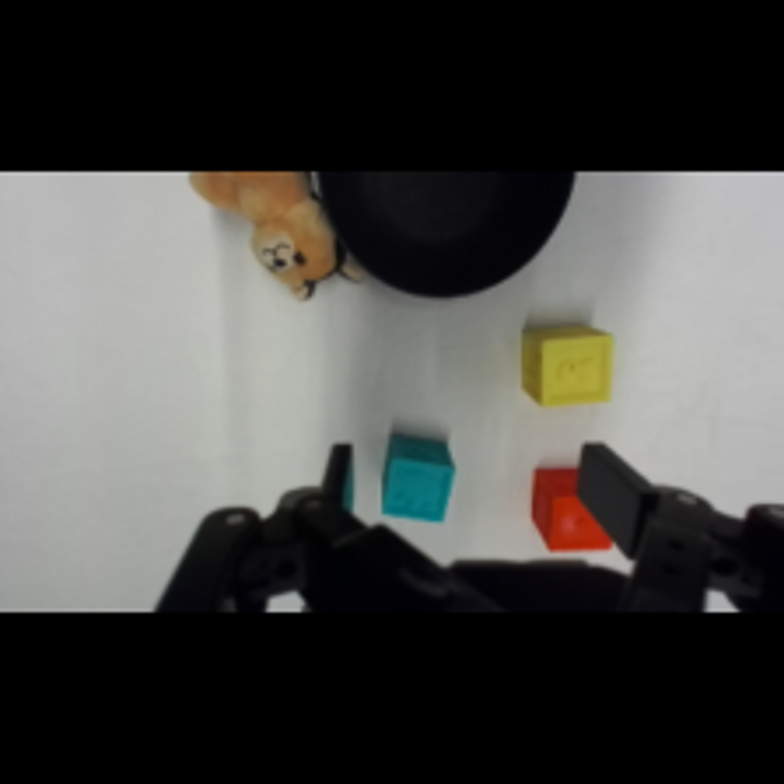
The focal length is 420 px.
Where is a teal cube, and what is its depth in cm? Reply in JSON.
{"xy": [418, 474], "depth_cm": 36.9}
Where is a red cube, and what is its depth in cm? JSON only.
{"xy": [568, 509], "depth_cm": 37.3}
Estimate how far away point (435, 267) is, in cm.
34.3
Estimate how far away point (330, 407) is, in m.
0.40
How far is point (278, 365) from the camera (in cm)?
39.2
